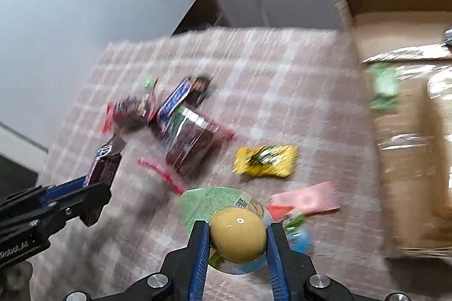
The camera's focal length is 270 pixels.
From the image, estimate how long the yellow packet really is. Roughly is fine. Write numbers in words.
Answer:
five centimetres
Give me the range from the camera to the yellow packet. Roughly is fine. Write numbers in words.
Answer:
twenty-one centimetres
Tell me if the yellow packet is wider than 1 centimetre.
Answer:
yep
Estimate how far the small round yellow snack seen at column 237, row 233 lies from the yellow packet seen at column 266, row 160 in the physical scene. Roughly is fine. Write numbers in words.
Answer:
eleven centimetres
